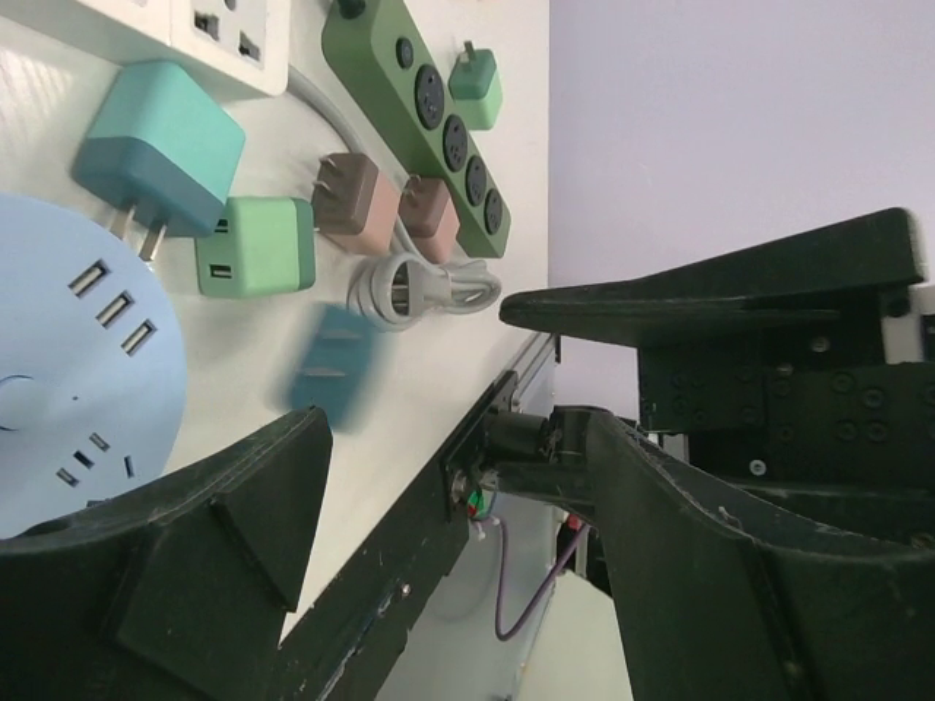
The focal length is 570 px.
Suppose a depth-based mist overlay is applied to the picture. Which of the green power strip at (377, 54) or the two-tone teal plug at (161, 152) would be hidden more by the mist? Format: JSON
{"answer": "the green power strip"}
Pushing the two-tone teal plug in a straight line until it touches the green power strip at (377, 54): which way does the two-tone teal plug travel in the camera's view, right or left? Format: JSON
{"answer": "right"}
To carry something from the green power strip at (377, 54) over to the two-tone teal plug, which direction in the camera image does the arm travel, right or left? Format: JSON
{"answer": "left"}
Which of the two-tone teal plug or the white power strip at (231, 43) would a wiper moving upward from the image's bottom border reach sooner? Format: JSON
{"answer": "the two-tone teal plug"}
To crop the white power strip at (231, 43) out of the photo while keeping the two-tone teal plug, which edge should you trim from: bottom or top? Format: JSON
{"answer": "top"}
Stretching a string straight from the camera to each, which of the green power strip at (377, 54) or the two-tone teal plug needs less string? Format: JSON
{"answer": "the two-tone teal plug"}
